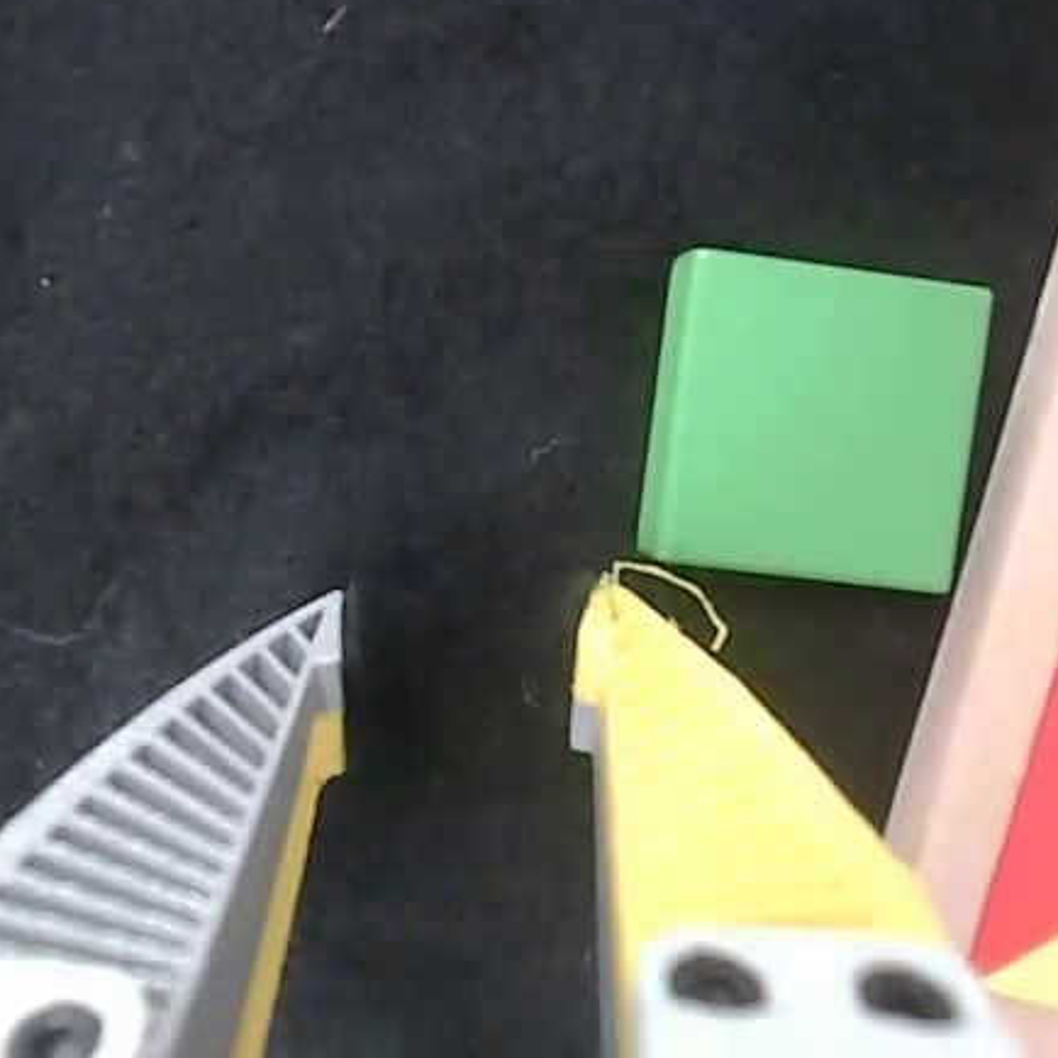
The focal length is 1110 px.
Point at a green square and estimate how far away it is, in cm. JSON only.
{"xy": [810, 410], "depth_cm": 12.2}
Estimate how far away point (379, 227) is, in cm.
12.7
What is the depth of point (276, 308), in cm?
12.7
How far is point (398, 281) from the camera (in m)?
0.127
